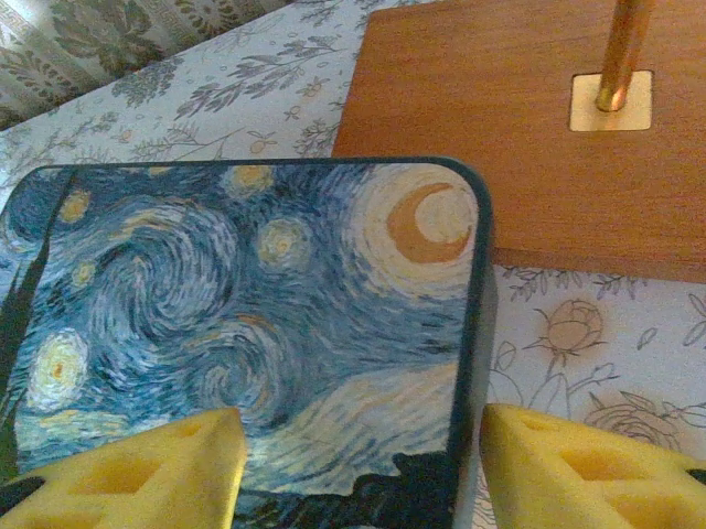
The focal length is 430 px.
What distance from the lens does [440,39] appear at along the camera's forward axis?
7.46 inches

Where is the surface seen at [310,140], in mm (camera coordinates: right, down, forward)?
(-23, -63, 219)

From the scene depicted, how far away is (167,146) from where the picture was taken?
257 millimetres

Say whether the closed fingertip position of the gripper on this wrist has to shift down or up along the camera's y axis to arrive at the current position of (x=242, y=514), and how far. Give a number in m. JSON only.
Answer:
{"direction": "down", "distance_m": 0.018}

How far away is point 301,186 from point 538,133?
3.83 inches

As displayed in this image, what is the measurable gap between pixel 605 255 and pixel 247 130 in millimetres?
186

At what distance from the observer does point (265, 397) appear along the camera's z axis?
98 millimetres

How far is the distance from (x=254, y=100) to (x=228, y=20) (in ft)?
0.276

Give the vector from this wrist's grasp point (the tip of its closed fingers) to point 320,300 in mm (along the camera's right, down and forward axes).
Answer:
(-10, -27, 8)

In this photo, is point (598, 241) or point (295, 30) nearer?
point (598, 241)

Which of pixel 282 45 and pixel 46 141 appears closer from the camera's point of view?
pixel 282 45

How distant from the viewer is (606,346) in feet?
0.466

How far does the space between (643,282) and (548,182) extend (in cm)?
4.6

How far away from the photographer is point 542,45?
0.170 meters

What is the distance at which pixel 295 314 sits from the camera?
0.102 m

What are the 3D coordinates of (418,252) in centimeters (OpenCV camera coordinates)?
(1.4, -0.3, 9.8)

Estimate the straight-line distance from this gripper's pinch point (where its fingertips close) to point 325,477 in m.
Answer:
0.012

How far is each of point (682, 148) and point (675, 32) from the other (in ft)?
0.158

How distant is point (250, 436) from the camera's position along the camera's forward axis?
0.096 metres

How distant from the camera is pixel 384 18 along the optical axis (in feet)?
0.675

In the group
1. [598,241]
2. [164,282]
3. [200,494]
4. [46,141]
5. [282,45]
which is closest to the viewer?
[200,494]

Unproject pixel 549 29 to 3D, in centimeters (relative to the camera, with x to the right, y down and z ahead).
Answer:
(7.8, -9.5, 17.2)

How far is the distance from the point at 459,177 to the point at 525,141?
0.246 feet

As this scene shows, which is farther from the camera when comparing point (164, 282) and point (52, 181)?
point (52, 181)

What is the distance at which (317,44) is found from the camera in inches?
9.56

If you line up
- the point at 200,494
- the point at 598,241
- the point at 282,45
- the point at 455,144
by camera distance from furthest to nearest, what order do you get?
1. the point at 282,45
2. the point at 455,144
3. the point at 598,241
4. the point at 200,494

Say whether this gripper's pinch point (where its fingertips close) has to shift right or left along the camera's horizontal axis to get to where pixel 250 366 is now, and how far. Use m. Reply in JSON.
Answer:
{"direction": "left", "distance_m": 0.026}
